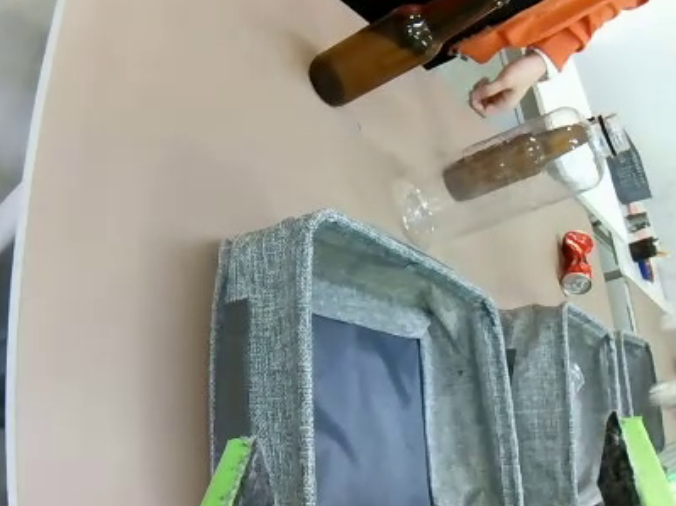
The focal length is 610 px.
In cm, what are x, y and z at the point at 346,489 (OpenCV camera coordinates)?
(0.7, 17.2, 42.3)

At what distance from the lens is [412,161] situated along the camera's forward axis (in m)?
0.68

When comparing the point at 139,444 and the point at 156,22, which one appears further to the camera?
the point at 156,22

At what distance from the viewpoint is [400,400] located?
511 millimetres

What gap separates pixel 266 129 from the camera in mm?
488

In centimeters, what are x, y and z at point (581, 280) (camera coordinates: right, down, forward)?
(43.0, 4.5, 102.3)

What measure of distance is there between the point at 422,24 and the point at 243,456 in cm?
44.7

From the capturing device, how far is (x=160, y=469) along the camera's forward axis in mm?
320

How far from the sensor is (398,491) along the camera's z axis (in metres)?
0.47

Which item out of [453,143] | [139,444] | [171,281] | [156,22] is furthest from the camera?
[453,143]

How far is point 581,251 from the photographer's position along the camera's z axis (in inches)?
39.14

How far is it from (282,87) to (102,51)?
18.4cm

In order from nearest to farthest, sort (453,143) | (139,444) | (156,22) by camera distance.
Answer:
1. (139,444)
2. (156,22)
3. (453,143)

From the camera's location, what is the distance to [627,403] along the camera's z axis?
2.764 feet

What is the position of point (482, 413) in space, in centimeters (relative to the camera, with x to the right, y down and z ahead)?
(13.2, 14.6, 53.6)

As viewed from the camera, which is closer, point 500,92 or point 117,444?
point 117,444

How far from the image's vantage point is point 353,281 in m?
0.48

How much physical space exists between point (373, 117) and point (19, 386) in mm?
463

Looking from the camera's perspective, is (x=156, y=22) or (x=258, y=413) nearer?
(x=258, y=413)

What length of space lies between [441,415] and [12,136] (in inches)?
41.97

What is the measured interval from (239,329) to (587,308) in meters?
0.92

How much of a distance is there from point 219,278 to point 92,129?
0.12 meters

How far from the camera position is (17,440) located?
0.860 feet
